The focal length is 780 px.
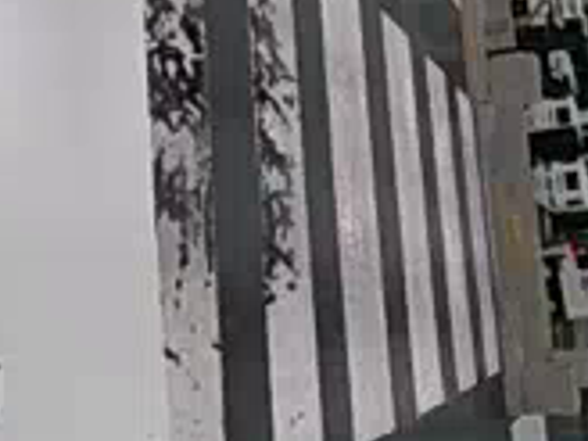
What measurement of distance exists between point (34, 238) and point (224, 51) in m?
2.045

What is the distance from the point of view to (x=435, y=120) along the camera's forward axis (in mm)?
5280

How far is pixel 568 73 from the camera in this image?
29.031 feet

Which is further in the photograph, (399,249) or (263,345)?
(399,249)

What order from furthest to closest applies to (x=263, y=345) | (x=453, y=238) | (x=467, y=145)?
(x=467, y=145)
(x=453, y=238)
(x=263, y=345)

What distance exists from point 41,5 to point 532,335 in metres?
6.605

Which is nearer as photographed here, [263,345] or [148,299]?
[148,299]

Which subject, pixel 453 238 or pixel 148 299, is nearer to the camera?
pixel 148 299

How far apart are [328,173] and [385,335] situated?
0.932 m

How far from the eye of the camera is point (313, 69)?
3.312 meters

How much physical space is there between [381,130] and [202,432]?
7.429 feet

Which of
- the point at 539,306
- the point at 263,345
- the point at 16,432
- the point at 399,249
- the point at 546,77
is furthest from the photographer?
the point at 546,77

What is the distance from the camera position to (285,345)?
276.2cm

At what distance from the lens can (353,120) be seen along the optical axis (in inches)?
145.87

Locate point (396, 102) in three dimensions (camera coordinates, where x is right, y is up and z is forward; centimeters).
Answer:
(58.1, 68.2, 445.1)

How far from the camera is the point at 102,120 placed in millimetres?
723

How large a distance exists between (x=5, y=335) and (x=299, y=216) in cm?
243.9

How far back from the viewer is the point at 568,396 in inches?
250.57

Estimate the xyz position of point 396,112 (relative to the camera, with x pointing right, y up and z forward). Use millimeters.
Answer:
(577, 617, 4425)

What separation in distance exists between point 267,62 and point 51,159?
2.296 meters

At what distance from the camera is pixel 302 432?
9.296 ft

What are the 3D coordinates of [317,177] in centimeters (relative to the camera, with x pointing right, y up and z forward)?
(9.3, 18.1, 321.4)

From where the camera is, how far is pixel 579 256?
29.685 feet
